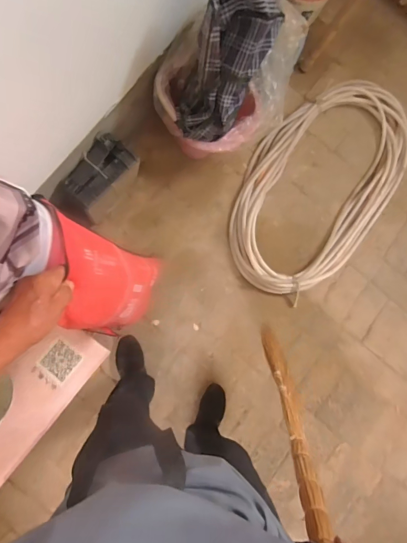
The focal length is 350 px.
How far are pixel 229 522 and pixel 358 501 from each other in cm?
142.5

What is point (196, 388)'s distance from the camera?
4.501ft

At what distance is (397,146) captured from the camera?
1570 mm

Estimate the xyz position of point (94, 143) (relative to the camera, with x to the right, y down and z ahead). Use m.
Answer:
(-0.369, -0.436, 1.153)

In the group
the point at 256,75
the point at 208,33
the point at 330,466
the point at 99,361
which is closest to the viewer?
the point at 208,33

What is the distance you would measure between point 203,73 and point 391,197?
3.375 ft

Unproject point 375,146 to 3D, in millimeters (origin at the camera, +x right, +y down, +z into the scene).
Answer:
(762, -560, 1566)

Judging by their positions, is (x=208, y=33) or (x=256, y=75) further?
(x=256, y=75)

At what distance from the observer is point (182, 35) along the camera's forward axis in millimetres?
1161

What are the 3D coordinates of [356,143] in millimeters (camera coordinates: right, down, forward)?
(678, -571, 1561)

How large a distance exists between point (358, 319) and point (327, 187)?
1.934ft

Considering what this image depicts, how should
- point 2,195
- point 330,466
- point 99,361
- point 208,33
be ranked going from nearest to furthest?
point 2,195
point 208,33
point 99,361
point 330,466

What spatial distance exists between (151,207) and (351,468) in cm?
132.3

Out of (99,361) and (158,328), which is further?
(158,328)

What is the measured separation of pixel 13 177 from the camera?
1.007m

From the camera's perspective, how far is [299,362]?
1.471 meters

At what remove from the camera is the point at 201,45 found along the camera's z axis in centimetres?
98.1

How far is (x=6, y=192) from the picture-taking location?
419 mm

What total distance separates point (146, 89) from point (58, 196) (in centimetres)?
50.1

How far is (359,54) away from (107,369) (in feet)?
6.011

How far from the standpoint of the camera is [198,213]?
142.5 cm

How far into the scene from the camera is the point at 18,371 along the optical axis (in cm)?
99.6

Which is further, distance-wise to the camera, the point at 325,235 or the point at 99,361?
the point at 325,235
